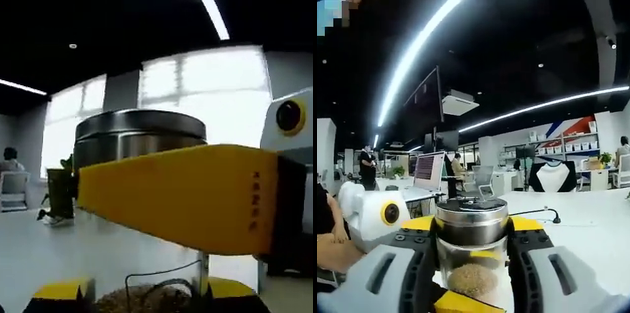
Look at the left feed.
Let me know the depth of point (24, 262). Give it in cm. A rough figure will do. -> 40 centimetres
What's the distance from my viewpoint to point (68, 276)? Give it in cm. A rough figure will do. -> 37 centimetres
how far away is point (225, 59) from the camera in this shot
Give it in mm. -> 2376 millimetres
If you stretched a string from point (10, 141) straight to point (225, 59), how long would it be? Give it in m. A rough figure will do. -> 4.92 metres
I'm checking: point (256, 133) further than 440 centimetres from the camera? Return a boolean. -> false
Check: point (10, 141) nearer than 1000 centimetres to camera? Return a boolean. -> true
